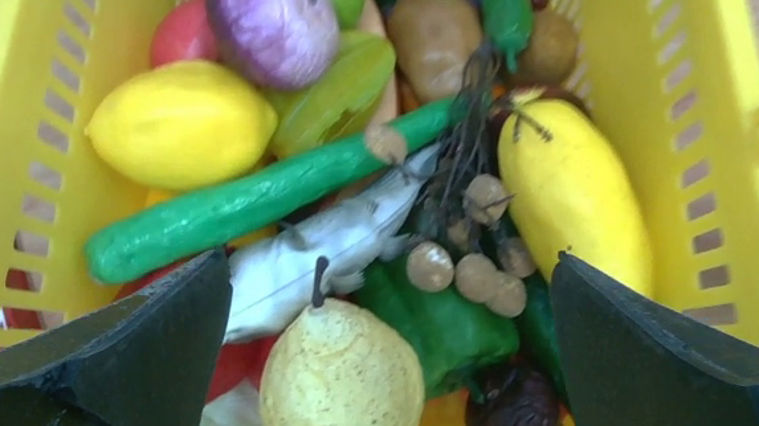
(1) Is the cucumber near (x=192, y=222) located up or down from the pear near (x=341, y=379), as seen in the picture?
Solution: Up
(2) Is the pear on the right-hand or left-hand side of the green pepper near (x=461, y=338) in this picture?
Solution: Left
(3) With respect to the picture, does the green pepper head down or up to reach the cucumber?
Solution: Up
(4) If the robot moves its gripper to the right, does the gripper move away from the cucumber? Answer yes or no.
Solution: Yes
